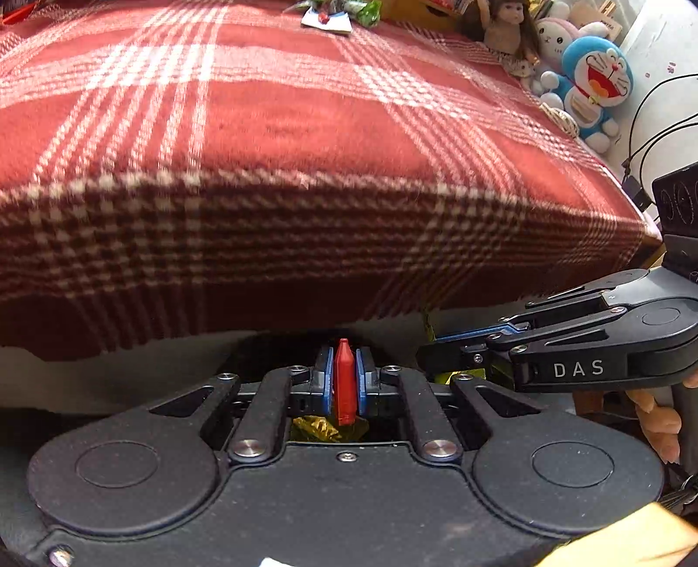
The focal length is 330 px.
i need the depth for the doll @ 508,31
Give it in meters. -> 0.500 meters.
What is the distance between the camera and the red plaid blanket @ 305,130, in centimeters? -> 15.2 centimeters.
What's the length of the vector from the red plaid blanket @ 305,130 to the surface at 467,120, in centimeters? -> 15.7 centimeters.
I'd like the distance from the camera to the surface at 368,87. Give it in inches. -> 8.5 inches.
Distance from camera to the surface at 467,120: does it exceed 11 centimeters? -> Yes.
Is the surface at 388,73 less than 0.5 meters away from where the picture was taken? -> Yes.
